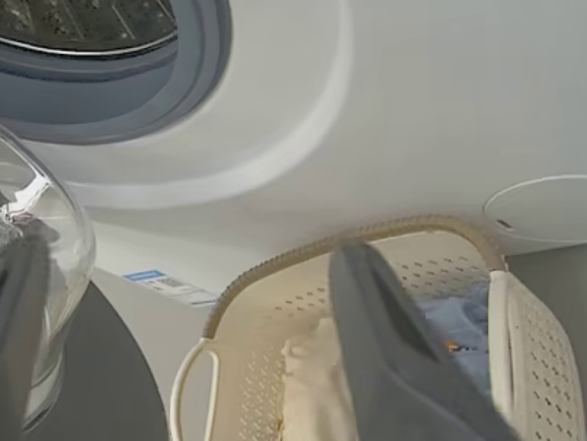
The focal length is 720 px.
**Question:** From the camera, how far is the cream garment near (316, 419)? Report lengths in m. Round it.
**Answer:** about 0.57 m

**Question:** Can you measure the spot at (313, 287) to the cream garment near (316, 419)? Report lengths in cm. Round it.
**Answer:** about 13 cm

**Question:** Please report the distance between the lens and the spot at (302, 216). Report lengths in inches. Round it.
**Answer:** about 23 in

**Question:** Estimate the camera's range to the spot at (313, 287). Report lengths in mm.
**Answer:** about 653 mm

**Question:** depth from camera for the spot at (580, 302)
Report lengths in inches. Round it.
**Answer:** about 23 in

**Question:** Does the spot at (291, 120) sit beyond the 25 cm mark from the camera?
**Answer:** yes

